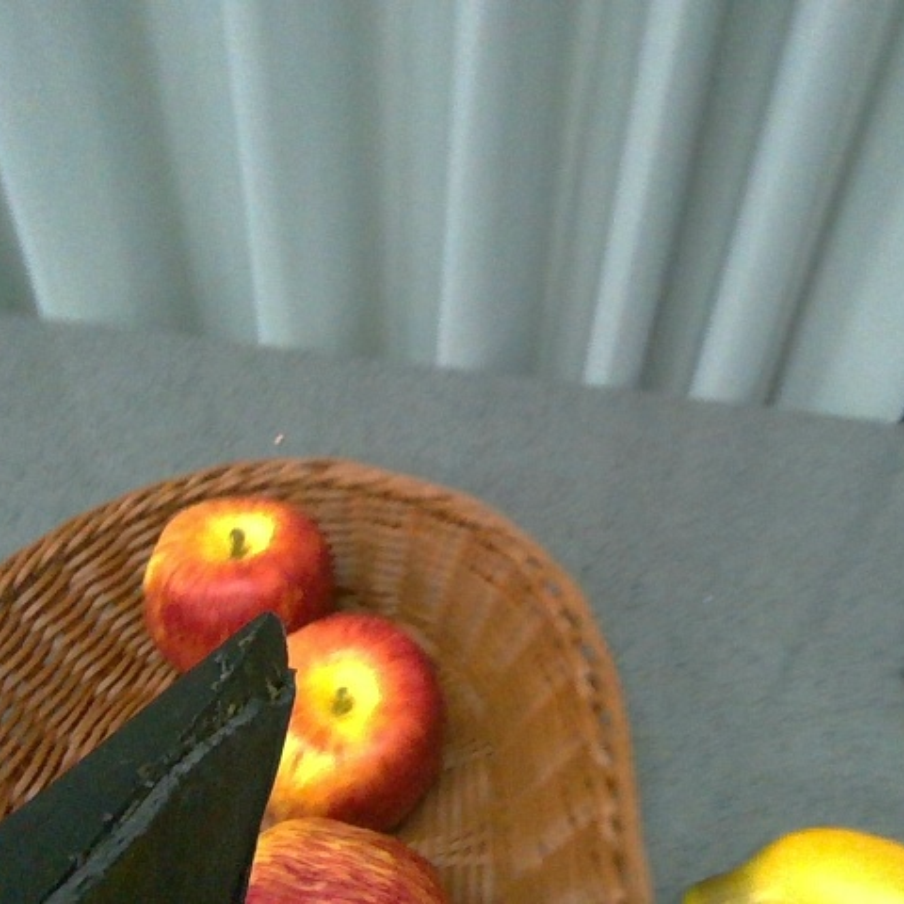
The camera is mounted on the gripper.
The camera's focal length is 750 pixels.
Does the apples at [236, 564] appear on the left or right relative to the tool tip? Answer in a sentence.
I'd say left.
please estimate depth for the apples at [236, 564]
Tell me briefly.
Roughly 0.27 m from the viewpoint.
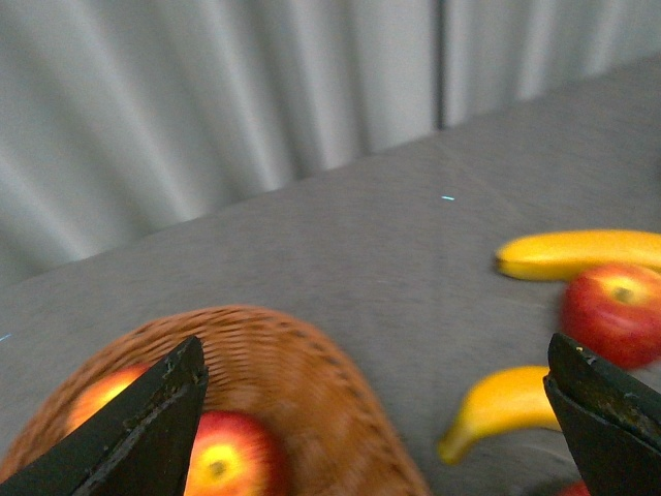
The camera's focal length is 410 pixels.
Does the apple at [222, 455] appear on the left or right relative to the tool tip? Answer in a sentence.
I'd say left.
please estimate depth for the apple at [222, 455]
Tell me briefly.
Roughly 0.23 m from the viewpoint.
